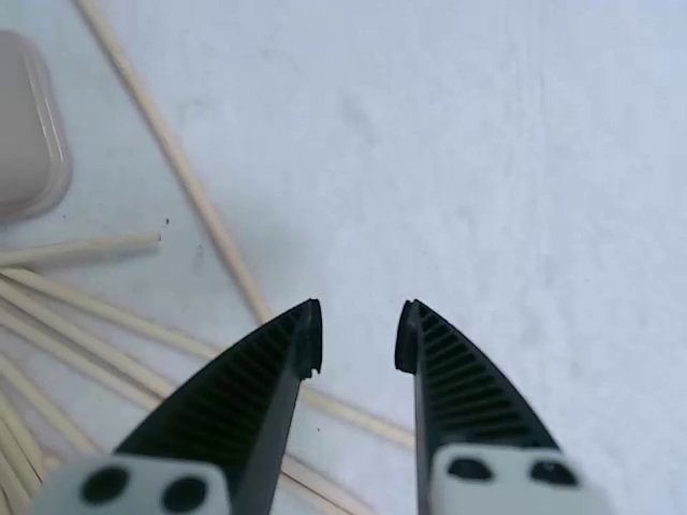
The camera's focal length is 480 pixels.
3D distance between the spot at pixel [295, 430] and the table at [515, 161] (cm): 13
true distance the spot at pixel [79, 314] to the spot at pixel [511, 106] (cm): 19
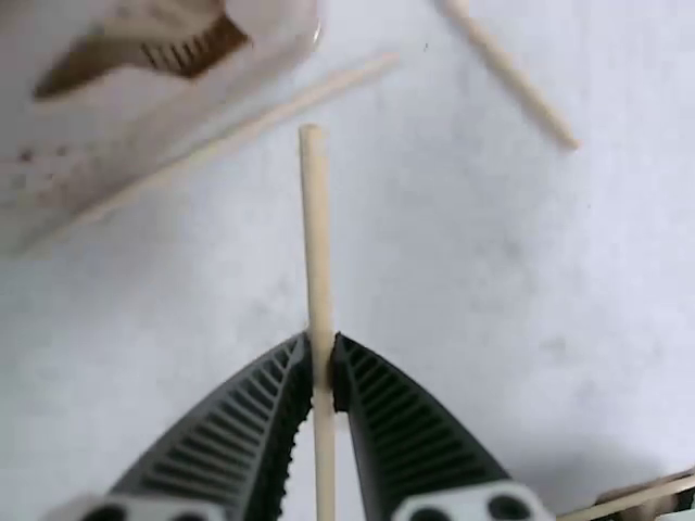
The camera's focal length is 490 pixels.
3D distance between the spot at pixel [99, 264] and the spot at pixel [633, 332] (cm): 25
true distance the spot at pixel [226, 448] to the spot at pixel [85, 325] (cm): 17
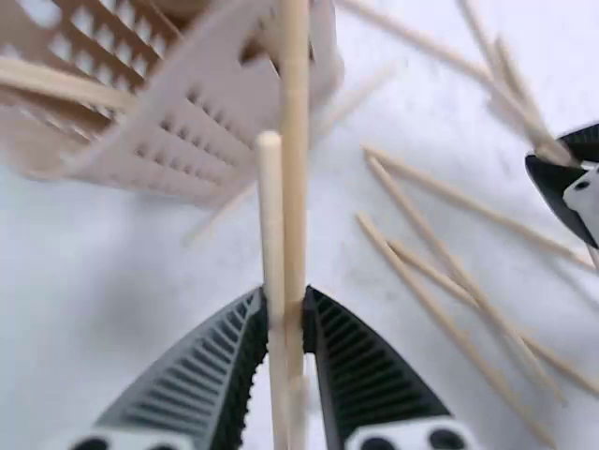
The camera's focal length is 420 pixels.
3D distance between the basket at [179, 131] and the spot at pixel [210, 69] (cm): 3
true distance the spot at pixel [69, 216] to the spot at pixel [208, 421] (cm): 28
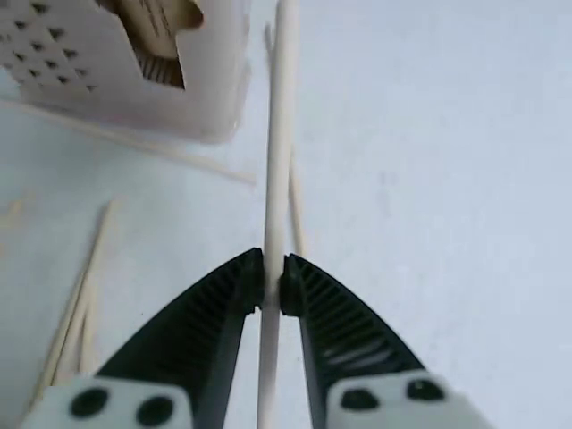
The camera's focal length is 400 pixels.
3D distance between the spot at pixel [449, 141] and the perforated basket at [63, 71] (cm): 24
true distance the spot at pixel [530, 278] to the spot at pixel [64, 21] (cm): 30
